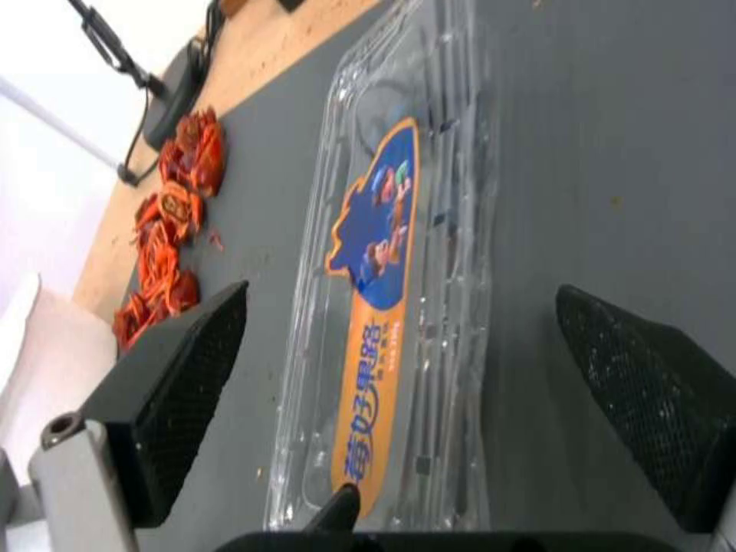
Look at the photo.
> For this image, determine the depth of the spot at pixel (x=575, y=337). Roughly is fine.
11 cm
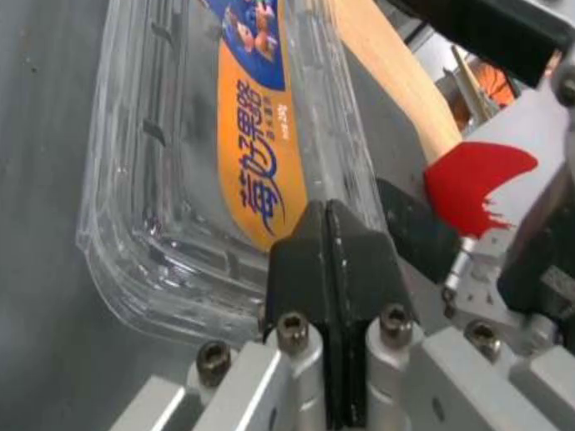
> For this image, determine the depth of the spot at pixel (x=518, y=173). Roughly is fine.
35 cm
